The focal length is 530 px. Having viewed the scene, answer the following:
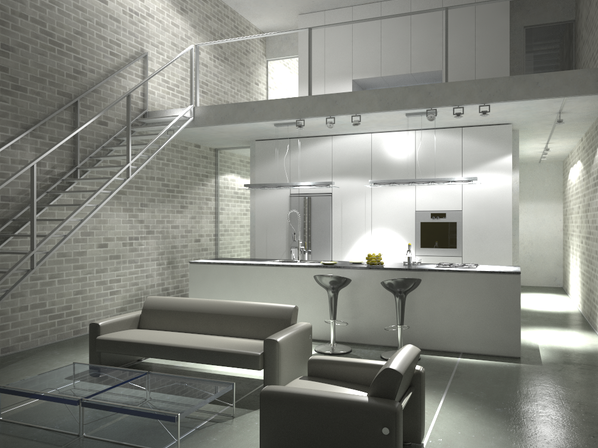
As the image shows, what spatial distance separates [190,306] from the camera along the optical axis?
5622 mm

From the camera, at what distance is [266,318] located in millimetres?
5251

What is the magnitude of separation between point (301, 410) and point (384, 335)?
144 inches

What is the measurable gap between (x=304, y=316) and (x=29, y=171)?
385 cm

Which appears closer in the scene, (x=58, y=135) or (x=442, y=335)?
(x=442, y=335)

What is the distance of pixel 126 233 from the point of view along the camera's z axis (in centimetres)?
800

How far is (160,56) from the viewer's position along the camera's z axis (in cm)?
876

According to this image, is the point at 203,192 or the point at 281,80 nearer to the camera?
the point at 203,192

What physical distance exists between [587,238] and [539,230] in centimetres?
463

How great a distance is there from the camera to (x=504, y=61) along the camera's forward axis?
9762 millimetres

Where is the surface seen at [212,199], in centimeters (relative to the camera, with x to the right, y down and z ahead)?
(-168, -48, 1029)

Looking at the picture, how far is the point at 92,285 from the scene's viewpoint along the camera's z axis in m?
7.36

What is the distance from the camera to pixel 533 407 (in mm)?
4389

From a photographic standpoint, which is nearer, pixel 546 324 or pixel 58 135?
pixel 58 135

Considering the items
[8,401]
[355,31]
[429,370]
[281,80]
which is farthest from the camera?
[281,80]

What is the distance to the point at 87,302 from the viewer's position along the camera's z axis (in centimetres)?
727

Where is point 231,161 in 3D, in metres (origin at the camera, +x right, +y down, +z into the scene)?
(-1.31, -1.22, 10.25)

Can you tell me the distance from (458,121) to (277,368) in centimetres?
481

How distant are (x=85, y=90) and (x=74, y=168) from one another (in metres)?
1.13

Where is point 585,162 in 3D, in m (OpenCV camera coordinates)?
(4.64, -1.00, 8.55)

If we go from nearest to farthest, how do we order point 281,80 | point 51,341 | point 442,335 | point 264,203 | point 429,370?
point 429,370
point 442,335
point 51,341
point 264,203
point 281,80

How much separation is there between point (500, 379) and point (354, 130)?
4502 millimetres

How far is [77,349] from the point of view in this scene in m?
6.40
